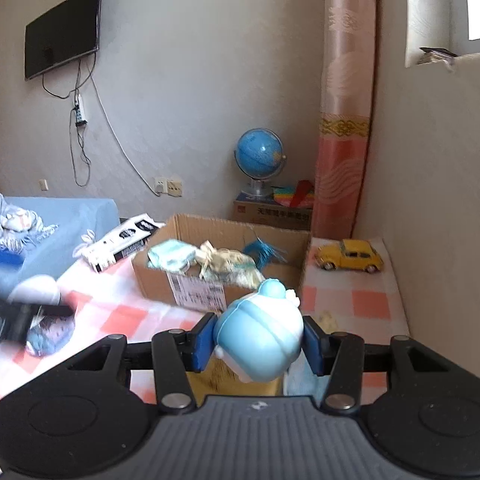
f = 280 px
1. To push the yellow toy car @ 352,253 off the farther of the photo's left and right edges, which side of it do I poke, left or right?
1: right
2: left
1
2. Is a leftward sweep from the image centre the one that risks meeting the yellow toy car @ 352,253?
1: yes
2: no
2
